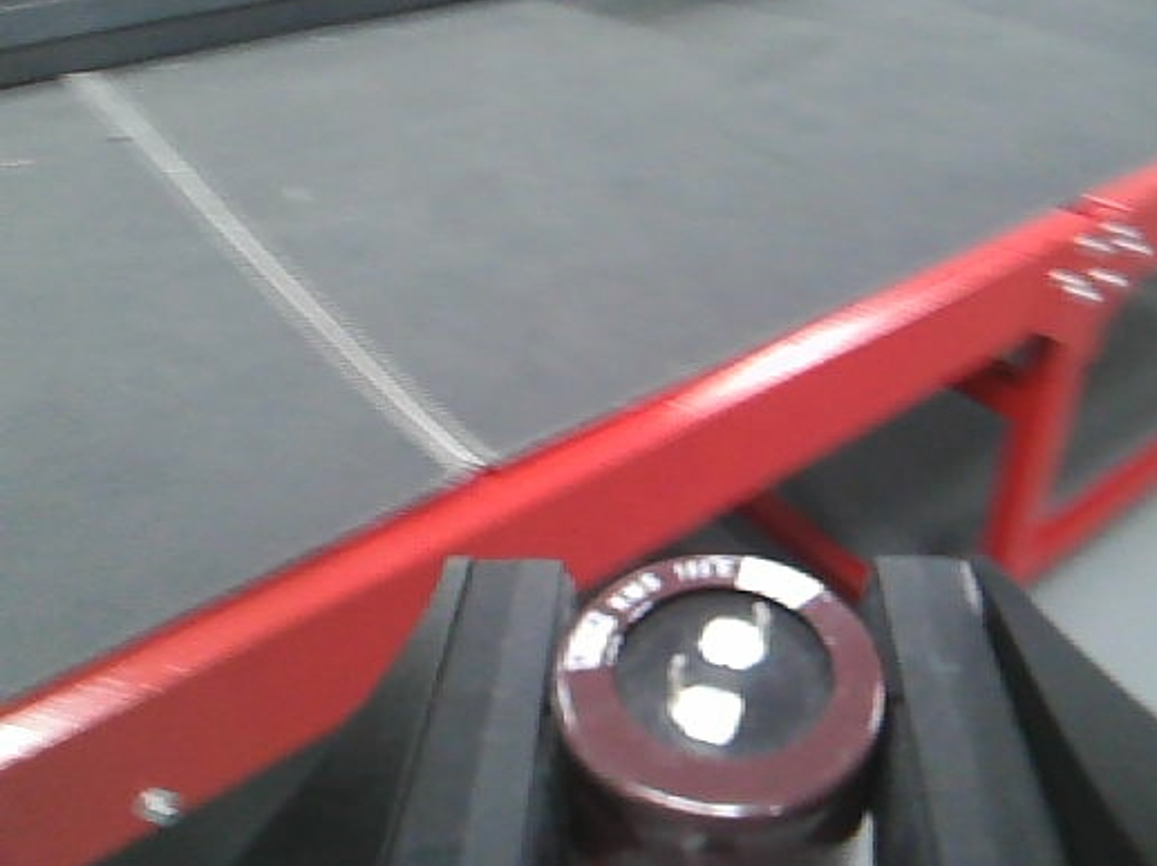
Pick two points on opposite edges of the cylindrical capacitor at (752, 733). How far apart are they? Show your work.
Real span ≈ 2.6 cm
Opposite edges: (562, 733), (876, 733)
Span in the image = 876 − 562 = 314 px
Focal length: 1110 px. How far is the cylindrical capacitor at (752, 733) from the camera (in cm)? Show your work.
Distance = focal length × real span ÷ span in the image = 1110 × 2.6 ÷ 314 = 9.2 cm
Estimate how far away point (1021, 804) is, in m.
0.084
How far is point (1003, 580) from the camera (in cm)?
11.6
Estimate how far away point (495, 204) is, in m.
0.946
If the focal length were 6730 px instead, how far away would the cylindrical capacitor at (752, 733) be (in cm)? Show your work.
Distance = focal length × real span ÷ span in the image = 6730 × 2.6 ÷ 314 = 55.7 cm
